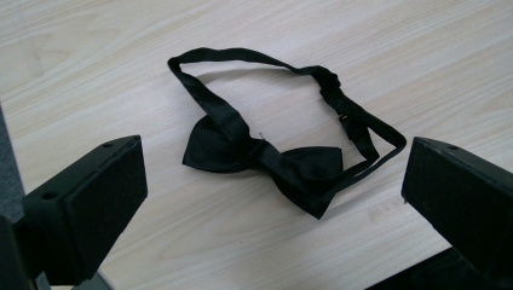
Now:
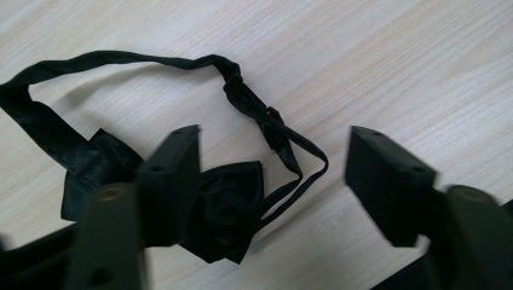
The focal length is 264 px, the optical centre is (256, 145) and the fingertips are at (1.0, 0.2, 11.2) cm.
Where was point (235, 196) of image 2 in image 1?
[321, 167]
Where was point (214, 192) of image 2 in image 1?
[306, 162]
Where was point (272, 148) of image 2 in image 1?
[351, 138]
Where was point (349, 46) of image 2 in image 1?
[411, 78]
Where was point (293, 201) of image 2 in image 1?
[363, 176]
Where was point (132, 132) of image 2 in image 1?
[242, 111]
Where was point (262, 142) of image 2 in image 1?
[342, 134]
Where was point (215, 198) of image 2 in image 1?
[307, 166]
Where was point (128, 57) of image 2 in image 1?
[254, 58]
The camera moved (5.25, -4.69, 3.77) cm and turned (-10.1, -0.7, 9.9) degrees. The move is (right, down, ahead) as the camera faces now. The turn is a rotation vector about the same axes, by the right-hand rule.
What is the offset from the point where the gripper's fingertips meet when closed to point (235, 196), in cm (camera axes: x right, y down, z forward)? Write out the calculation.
Same point in image 1: (321, 167)
Lens distortion: small
With the camera's turn undone = (321, 167) rotated by (10.1, 0.7, -9.9) degrees = (324, 109)
Parallax in x = 324 - 235 = 89 px
Pixels from centre = 324 - 256 = 68 px
Depth = (focal length * move right - pixels from centre * move ahead) / parallax = (264 * 5.25 - 68 * 3.77) / 89 = (1386 - 256.36) / 89 = 1129.64 / 89 = 12.7 cm
Right of the camera = (x - centre x) * depth / focal length = (235 - 256) * 12.7 / 264 = -1.0 cm
Down from the camera = (y - centre y) * depth / focal length = (196 - 145) * 12.7 / 264 = 2.5 cm
From the fingertips = (right, down, depth) - fingertips = (-1.0, 2.5, 12.7) - (1.0, 0.2, 11.2) = (-2.0, 2.3, 1.5) cm
Would the fingertips close on that exact spot? no
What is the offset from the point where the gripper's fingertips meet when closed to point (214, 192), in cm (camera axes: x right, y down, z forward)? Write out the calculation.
Same point in image 1: (306, 162)
Lens distortion: small
With the camera's turn undone = (306, 162) rotated by (10.1, 0.7, -9.9) degrees = (308, 106)
Parallax in x = 308 - 214 = 94 px
Pixels from centre = 308 - 256 = 52 px
Depth = (focal length * move right - pixels from centre * move ahead) / parallax = (264 * 5.25 - 52 * 3.77) / 94 = (1386 - 196.04) / 94 = 1189.96 / 94 = 12.7 cm
Right of the camera = (x - centre x) * depth / focal length = (214 - 256) * 12.7 / 264 = -2.0 cm
Down from the camera = (y - centre y) * depth / focal length = (192 - 145) * 12.7 / 264 = 2.3 cm
From the fingertips = (right, down, depth) - fingertips = (-2.0, 2.3, 12.7) - (1.0, 0.2, 11.2) = (-3.0, 2.1, 1.5) cm
Would the fingertips close on that exact spot? no
